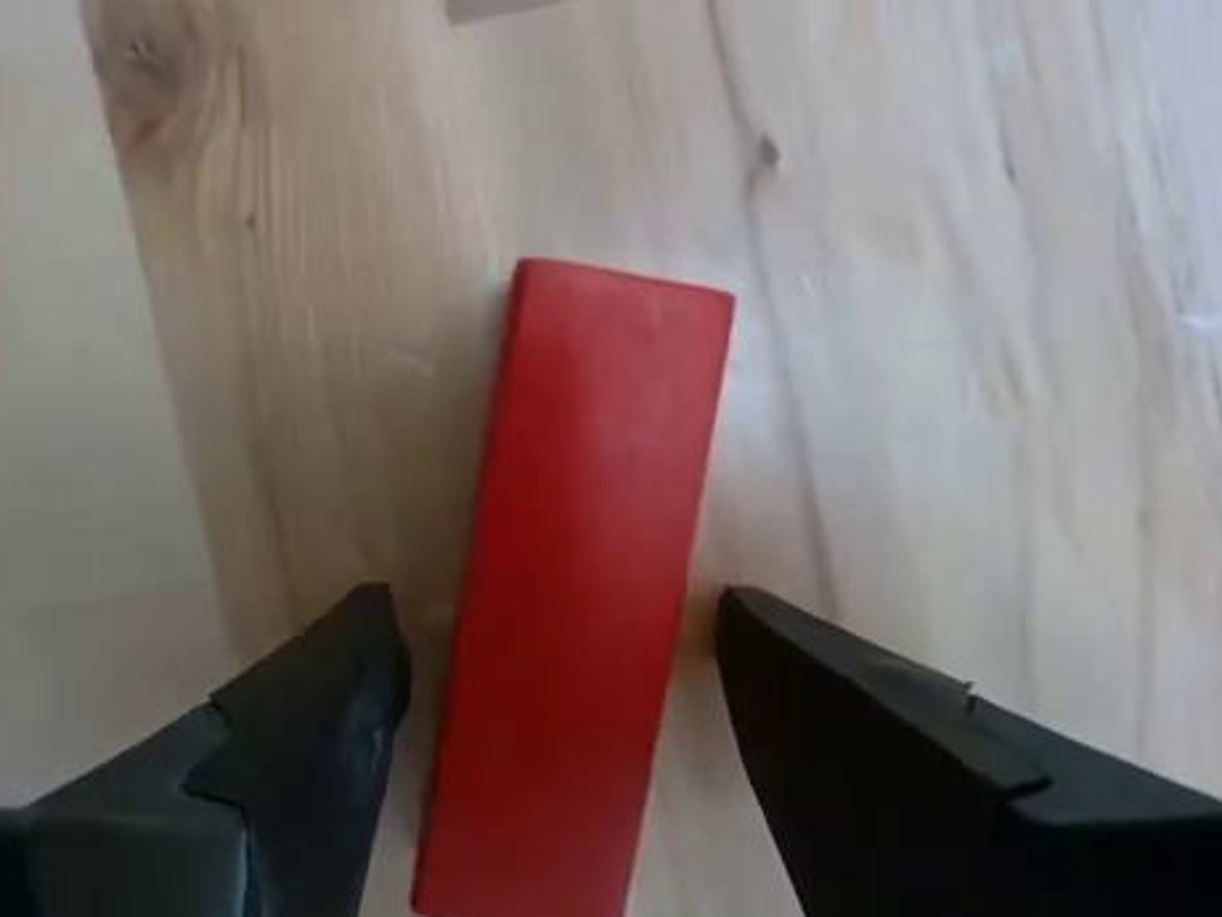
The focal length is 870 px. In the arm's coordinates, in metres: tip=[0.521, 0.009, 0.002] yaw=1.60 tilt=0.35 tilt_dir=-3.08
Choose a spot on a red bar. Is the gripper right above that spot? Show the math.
Red bar: pixel (581, 584)
Spot straight below the gripper: (569, 630)
Gap right in the picture: about 0.000 m
Gap up in the picture: about 0.007 m
Picture right, in the arm's axes = (cos(yaw), sin(yaw)) = (cos(1.60), sin(1.60)) = (-0.029, 1.000)
Picture up, in the arm's axes = (-sin(yaw), cos(yaw)) = (-1.000, -0.029)
Move = gap right * picture right + gap up * picture up = 0.000 * (-0.029, 1.000) + 0.007 * (-1.000, -0.029) = (-0.007, 0.000) m
Goal = tip + move = (0.521, 0.009) + (-0.007, 0.000) = (0.514, 0.009) m
Length of the move = sqrt((-0.007)^2 + 0.000^2) = 0.007 m
Lined up (within 0.02 m)? 0.007 < 0.02, so yes
